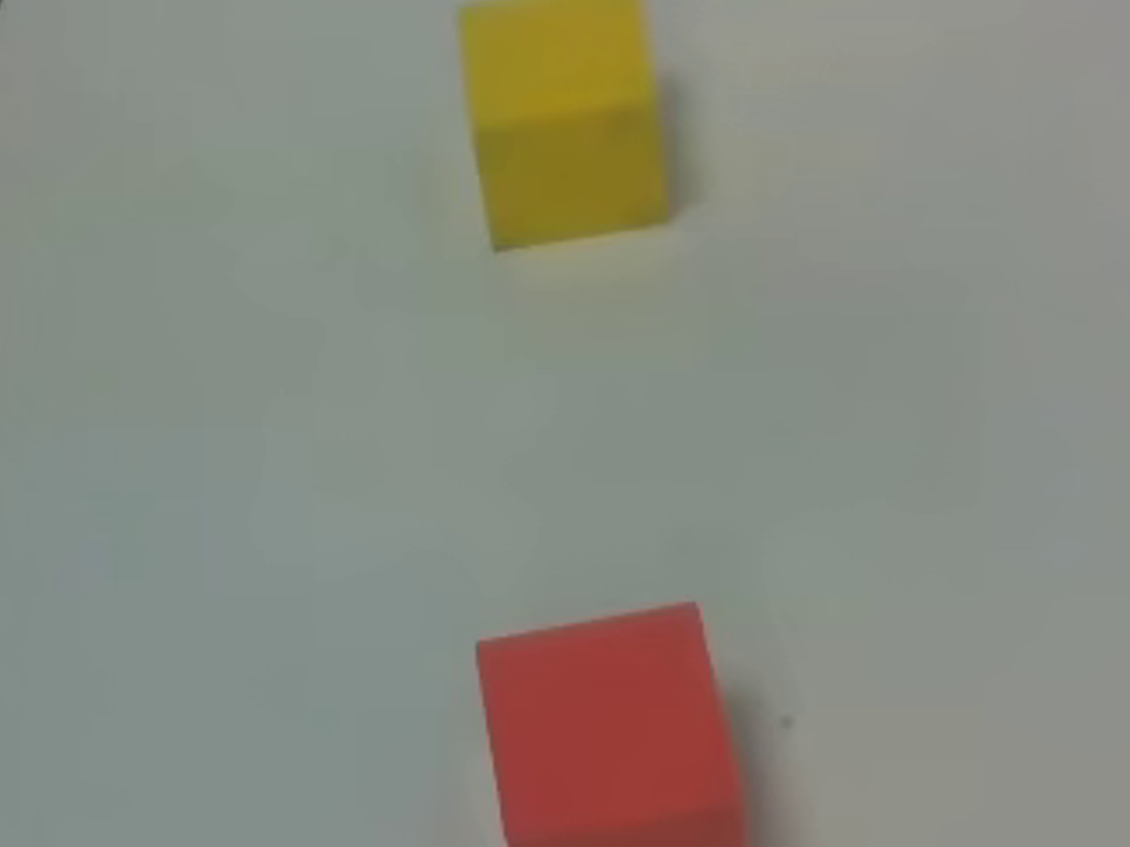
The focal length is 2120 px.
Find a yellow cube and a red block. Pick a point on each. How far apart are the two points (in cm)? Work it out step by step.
Yellow cube: at (565, 99), depth ~ 45.6 cm
Red block: at (610, 740), depth ~ 36.8 cm
Offset in the image plane ~ 12.9 cm
Depth offset = 45.6 - 36.8 = 8.8 cm
Total distance = sqrt(offset in the image plane**2 + depth offset**2) = sqrt(12.9**2 + 8.8**2) = 15.6 cm
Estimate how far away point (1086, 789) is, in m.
0.388
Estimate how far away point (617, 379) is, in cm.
46.2
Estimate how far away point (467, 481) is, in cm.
45.1
